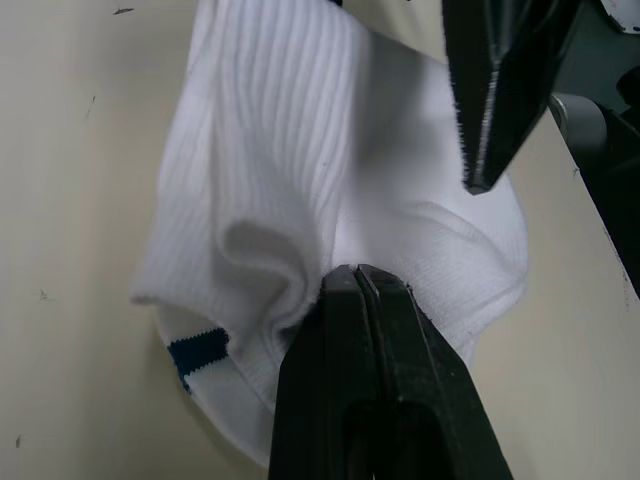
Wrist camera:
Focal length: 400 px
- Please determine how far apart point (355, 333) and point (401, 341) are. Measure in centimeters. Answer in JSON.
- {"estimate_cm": 0.7}
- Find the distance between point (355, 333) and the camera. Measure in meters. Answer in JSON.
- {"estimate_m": 0.064}
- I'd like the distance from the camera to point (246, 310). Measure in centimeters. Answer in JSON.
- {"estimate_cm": 7.9}
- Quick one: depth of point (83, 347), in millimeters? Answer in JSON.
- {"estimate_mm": 99}
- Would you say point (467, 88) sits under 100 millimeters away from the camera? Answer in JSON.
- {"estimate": true}
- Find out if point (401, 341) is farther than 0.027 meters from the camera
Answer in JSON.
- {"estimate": true}
